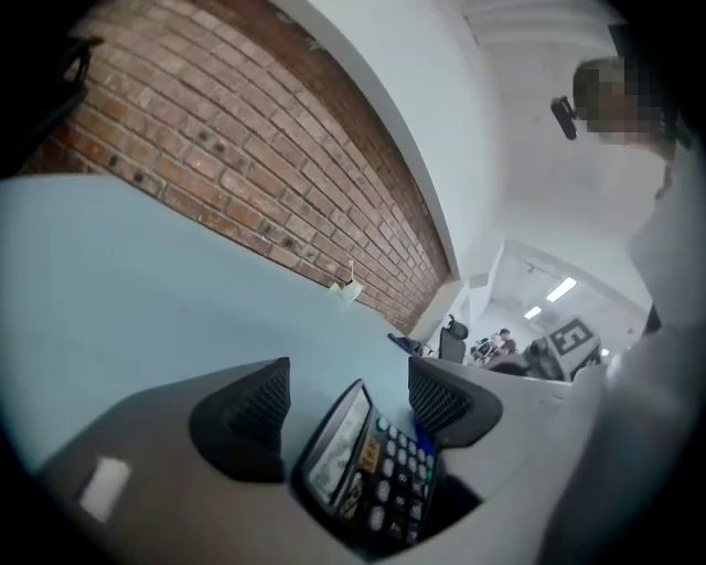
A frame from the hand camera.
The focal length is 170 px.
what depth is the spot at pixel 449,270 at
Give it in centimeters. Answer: 158.7 centimeters.
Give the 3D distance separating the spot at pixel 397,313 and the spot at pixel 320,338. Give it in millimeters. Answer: 1062 millimeters.
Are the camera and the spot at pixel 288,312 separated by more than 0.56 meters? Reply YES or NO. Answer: NO.
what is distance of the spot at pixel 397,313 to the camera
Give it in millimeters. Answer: 1268 millimeters.
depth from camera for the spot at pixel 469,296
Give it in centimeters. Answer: 184.1 centimeters.
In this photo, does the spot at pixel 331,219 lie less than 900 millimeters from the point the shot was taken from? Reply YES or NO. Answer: YES.
